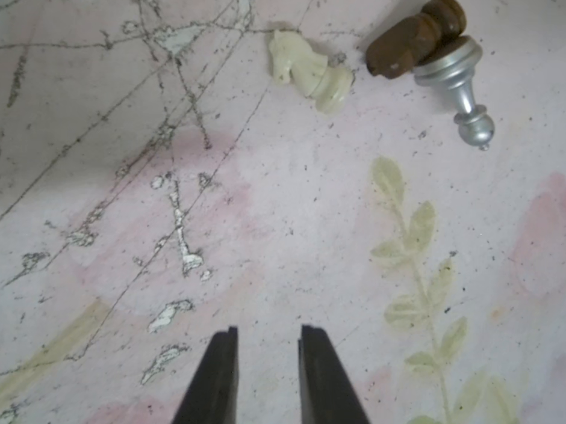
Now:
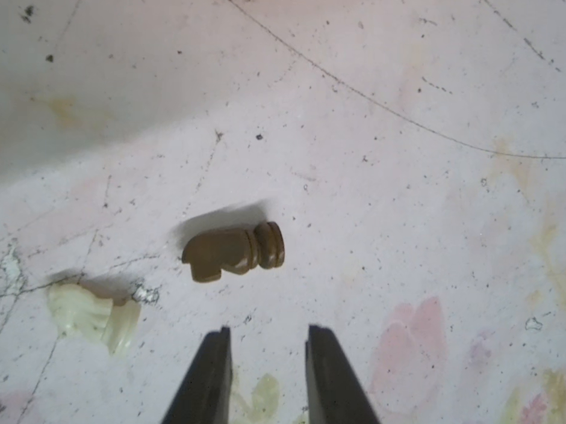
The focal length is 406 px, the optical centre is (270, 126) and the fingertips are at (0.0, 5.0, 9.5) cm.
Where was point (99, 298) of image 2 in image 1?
[316, 52]
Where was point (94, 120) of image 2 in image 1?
out of view
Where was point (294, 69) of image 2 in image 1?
out of view
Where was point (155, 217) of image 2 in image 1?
out of view
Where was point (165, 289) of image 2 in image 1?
[361, 74]
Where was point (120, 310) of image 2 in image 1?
[334, 69]
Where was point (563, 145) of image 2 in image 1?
out of view
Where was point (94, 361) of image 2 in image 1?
[289, 128]
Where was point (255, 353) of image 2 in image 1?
[421, 175]
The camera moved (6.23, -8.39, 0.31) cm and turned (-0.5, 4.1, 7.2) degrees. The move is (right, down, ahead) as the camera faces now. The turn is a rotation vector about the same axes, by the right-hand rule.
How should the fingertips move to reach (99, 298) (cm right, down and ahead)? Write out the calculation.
Same point in image 1: (316, 52)
Lens distortion: small
Corrected for the turn = (316, 52) rotated by (0.5, -4.1, -7.2) degrees = (277, 45)
Disparity in y = 45 − 298 = -253 px
Pixels from centre = 45 − 126 = -81 px
Depth = (focal length × move down − pixels from centre × move ahead) ÷ disparity = (406 × (-8.39) − (-81) × 0.31) ÷ (-253) = (-3406.34 − (-25.11)) ÷ (-253) = -3381.23 ÷ (-253) = 13.4 cm
Right of the camera ≈ -5.7 cm
Down from the camera ≈ 5.3 cm
Offset = (right, down, depth) − fingertips = (-5.7, 5.3, 13.4) − (0.0, 5.0, 9.5) = (-5.7, 0.3, 3.9) cm
Between the fingers? no
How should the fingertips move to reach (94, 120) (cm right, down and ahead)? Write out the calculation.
Same point in image 1: out of view, so can't triangulate
Depth ≈ 13.8 cm
Right of the camera = (x − centre x) × depth ÷ focal length = (94 − 270) × 13.8 ÷ 406 = -6.0 cm
Down from the camera = (y − centre y) × depth ÷ focal length = (120 − 126) × 13.8 ÷ 406 = -0.2 cm
Offset = (right, down, depth) − fingertips = (-6.0, -0.2, 13.8) − (0.0, 5.0, 9.5) = (-6.0, -5.2, 4.3) cm
Between the fingers? no
